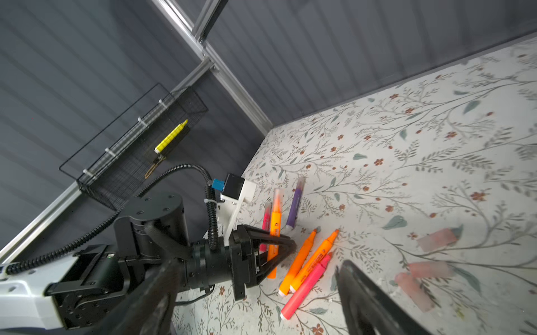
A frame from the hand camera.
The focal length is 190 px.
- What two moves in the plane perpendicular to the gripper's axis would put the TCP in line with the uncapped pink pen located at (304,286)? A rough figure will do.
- right by 69 mm, then down by 203 mm
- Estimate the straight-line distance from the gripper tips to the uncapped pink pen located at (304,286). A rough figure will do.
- 246 mm
